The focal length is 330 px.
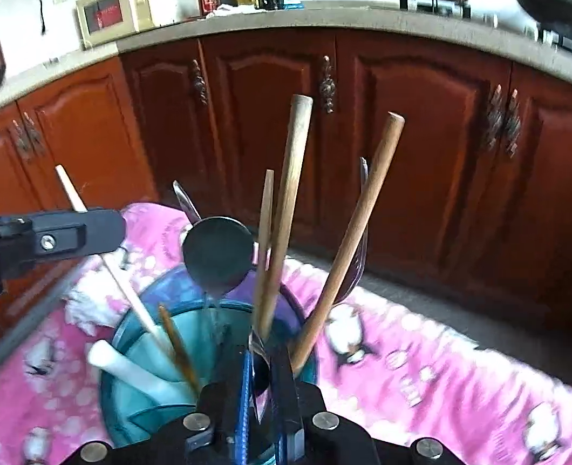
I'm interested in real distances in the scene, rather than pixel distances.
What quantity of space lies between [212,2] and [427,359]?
1.26m

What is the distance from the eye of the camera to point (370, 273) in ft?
3.44

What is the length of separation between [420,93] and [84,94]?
3.317 feet

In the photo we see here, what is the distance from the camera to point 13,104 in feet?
2.27

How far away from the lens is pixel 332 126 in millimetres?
819

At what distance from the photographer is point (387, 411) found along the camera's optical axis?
0.732ft

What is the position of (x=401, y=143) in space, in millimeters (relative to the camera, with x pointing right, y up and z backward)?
(281, 219, -755)

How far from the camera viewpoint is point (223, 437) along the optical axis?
67 millimetres

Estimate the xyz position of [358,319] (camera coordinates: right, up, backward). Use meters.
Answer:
(0.059, -0.068, -0.256)

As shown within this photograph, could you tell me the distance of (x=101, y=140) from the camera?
3.366 ft

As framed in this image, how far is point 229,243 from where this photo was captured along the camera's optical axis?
167mm

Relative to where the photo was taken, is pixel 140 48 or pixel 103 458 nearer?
pixel 103 458

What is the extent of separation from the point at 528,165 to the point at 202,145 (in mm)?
954

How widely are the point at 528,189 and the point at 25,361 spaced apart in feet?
3.19

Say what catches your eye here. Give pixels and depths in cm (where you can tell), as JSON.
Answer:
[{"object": "pale chopstick", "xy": [123, 281]}, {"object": "teal utensil holder", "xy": [139, 408], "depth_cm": 16.1}, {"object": "white handle", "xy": [131, 370], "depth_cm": 15.8}, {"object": "dark spoon", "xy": [218, 256], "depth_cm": 17.1}, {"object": "shiny metal handle", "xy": [260, 367], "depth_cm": 11.4}]

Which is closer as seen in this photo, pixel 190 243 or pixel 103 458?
pixel 103 458

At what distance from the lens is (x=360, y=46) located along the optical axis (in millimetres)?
658

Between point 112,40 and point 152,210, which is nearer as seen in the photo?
point 152,210
